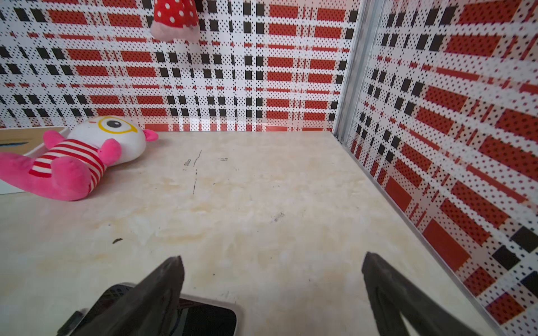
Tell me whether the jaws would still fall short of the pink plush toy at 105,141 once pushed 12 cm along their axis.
yes
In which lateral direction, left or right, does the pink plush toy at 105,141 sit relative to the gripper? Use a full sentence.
To reach the pink plush toy at 105,141, the hand has to go left.
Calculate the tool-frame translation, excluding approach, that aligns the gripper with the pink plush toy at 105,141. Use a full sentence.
Aligning the claw with the pink plush toy at 105,141 in the gripper's frame takes 28.9 cm left and 2.3 cm down.
